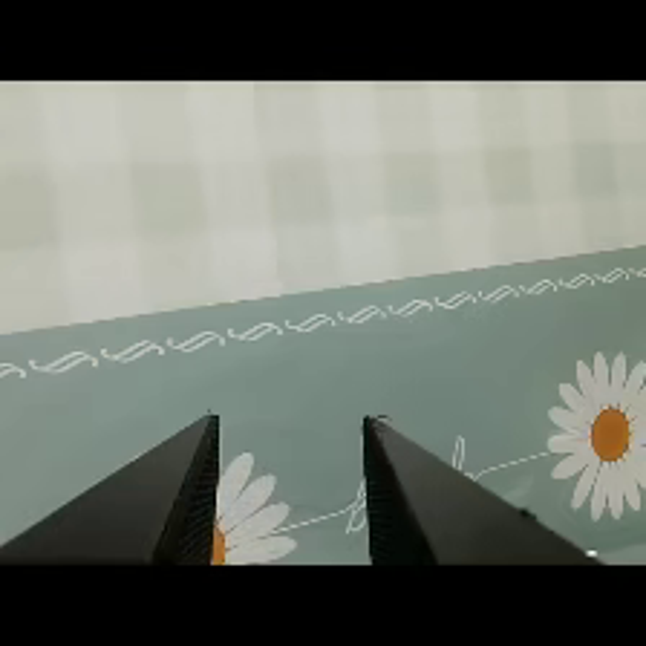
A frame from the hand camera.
Prompt: Camera distance of the point at (532, 99)? (Unit: centimeters) Number only.
Response: 47.1

Prompt: Does the point at (624, 385) sit beyond the 71cm mark from the camera? Answer yes or no.
Response: No.

Prompt: distance from camera to the point at (315, 148)? (Unit: centimeters) Number only.
Response: 40.4

Prompt: What depth does the camera see the point at (211, 102) at? (Unit: centimeters) Number only.
Response: 37.9

